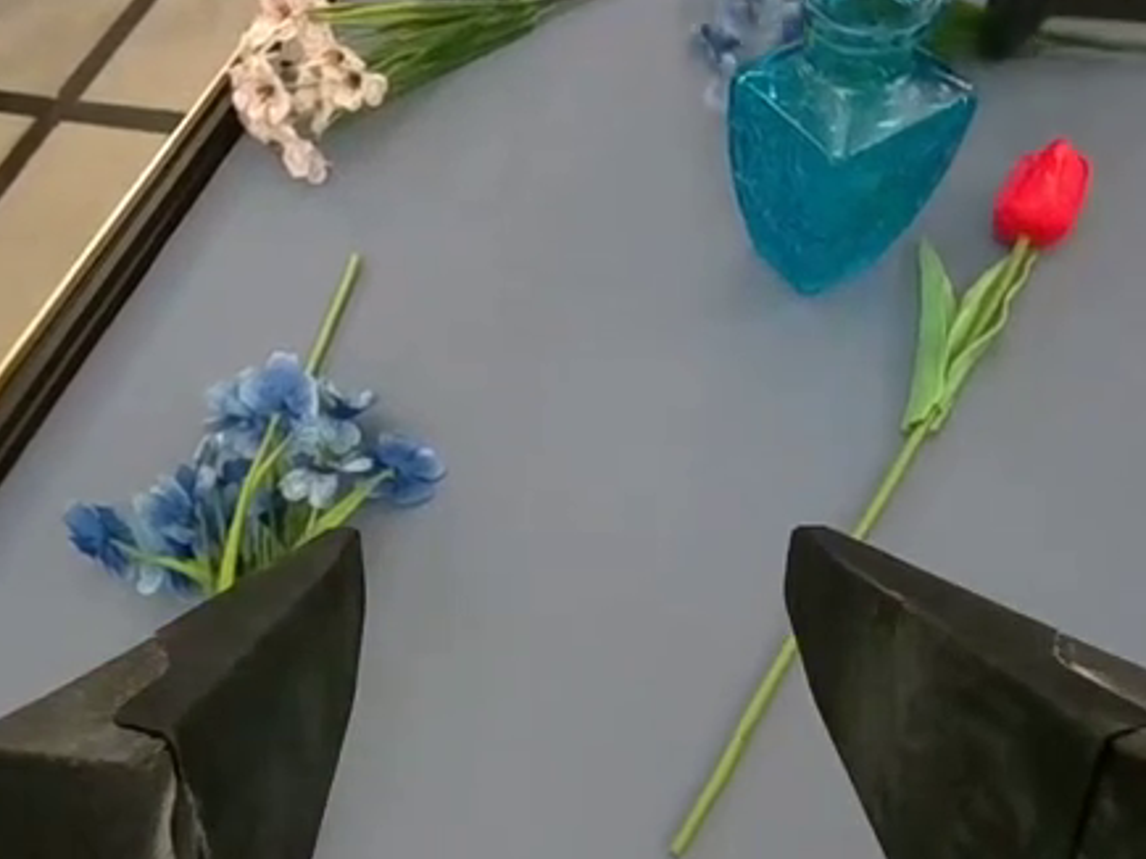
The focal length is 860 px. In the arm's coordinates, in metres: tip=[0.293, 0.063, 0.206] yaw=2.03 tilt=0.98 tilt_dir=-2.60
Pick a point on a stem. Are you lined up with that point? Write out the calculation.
Stem: at (717, 781)
Where the gripper would land if lowered straight down: (611, 853)
Error right in the image: about 0.038 m
Error up in the image: about 0.020 m
Image right, in the arm's axes = (cos(yaw), sin(yaw)) = (cos(2.03), sin(2.03)) = (-0.443, 0.896)
Image up, in the arm's axes = (-sin(yaw), cos(yaw)) = (-0.896, -0.443)
Move = error right * image right + error up * image up = 0.038 * (-0.443, 0.896) + 0.020 * (-0.896, -0.443) = (-0.035, 0.025) m
Goal = tip + move = (0.293, 0.063) + (-0.035, 0.025) = (0.258, 0.088) m
Distance to move = sqrt((-0.035)^2 + 0.025^2) = 0.043 m
Lined up (within 0.02 m)? 0.043 >= 0.02, so no
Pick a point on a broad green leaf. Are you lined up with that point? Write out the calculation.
Broad green leaf: at (936, 280)
Where the gripper would land if lowered straight down: (611, 853)
Error right in the image: about 0.157 m
Error up in the image: about 0.214 m
Image right, in the arm's axes = (cos(yaw), sin(yaw)) = (cos(2.03), sin(2.03)) = (-0.443, 0.896)
Image up, in the arm's axes = (-sin(yaw), cos(yaw)) = (-0.896, -0.443)
Move = error right * image right + error up * image up = 0.157 * (-0.443, 0.896) + 0.214 * (-0.896, -0.443) = (-0.261, 0.046) m
Goal = tip + move = (0.293, 0.063) + (-0.261, 0.046) = (0.032, 0.109) m
Distance to move = sqrt((-0.261)^2 + 0.046^2) = 0.265 m
Lined up (within 0.02 m)? 0.265 >= 0.02, so no
